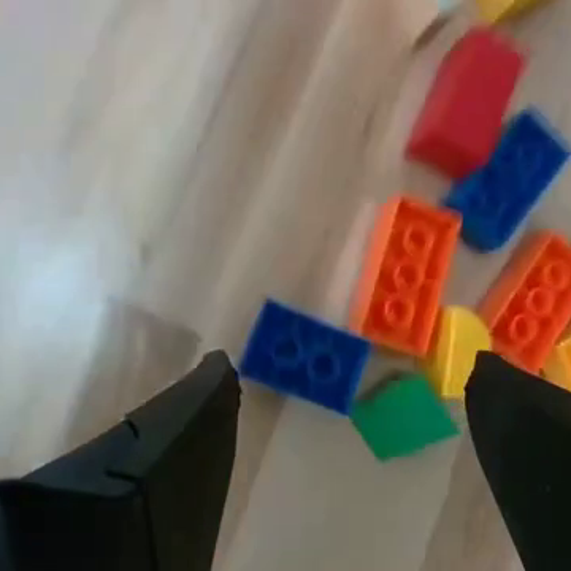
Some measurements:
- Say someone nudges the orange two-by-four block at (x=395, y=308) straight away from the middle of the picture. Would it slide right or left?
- right
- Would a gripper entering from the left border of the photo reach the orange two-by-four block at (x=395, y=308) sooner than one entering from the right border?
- no
